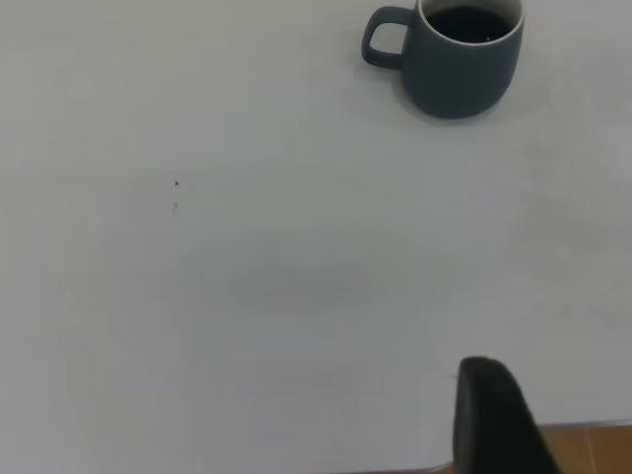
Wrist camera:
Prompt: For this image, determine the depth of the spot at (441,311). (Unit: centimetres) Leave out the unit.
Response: 49.5

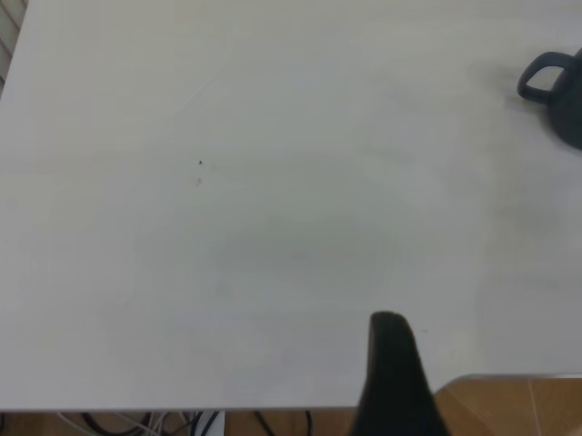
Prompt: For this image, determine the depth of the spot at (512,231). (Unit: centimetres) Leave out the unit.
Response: 51.3

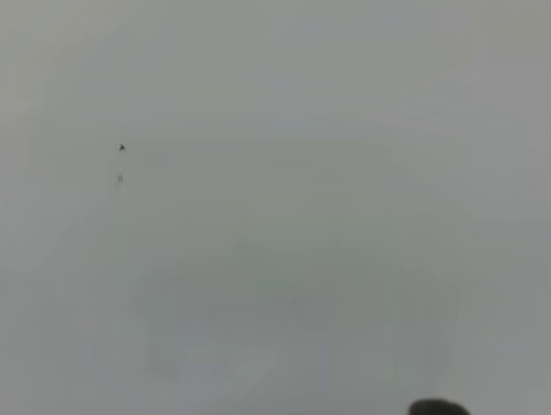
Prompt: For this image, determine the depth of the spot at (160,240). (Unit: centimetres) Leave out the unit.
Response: 52.6

